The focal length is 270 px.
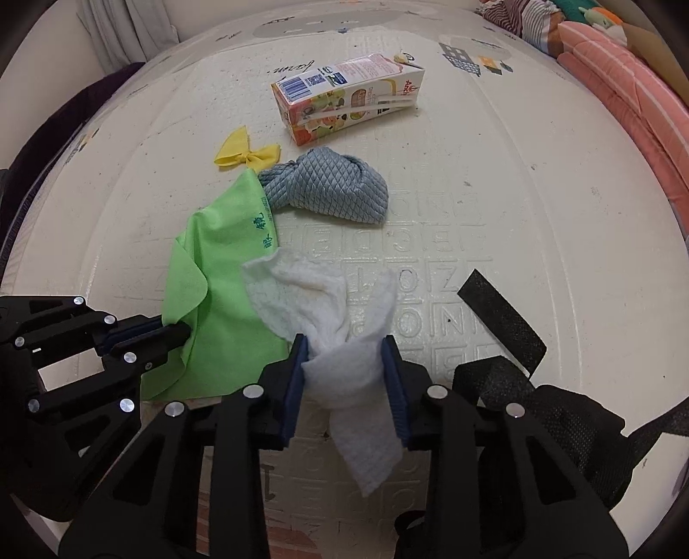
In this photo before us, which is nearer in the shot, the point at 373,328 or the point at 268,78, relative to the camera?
the point at 373,328

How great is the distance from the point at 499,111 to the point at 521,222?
5.90 inches

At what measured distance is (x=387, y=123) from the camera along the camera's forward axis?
19.7cm

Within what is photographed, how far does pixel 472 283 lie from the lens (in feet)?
0.423

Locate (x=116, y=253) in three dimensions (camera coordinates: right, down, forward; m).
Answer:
(-0.205, -0.021, 0.173)

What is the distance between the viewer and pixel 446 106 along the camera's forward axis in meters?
0.204

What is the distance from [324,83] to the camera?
0.151 meters

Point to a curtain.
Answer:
[125, 30]

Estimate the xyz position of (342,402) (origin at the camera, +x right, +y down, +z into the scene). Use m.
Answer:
(-0.001, 0.056, 0.109)

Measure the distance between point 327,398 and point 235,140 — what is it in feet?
0.703

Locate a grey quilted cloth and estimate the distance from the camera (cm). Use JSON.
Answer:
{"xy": [331, 189], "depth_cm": 14.1}

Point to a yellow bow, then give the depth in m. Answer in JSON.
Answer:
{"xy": [247, 153], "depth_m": 0.191}

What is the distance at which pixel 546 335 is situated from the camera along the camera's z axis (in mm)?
123

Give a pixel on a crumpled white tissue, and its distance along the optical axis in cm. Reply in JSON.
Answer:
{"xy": [327, 301], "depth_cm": 13.0}

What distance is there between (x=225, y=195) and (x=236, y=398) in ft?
0.449

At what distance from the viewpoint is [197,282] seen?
14.0 centimetres

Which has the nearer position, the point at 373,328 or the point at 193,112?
the point at 373,328

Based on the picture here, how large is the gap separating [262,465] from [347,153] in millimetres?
214

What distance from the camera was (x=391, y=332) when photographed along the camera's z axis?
13.4cm

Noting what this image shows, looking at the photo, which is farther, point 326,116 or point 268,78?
point 268,78

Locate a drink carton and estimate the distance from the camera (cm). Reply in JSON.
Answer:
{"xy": [349, 94], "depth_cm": 16.1}

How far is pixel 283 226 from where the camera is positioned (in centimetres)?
16.5
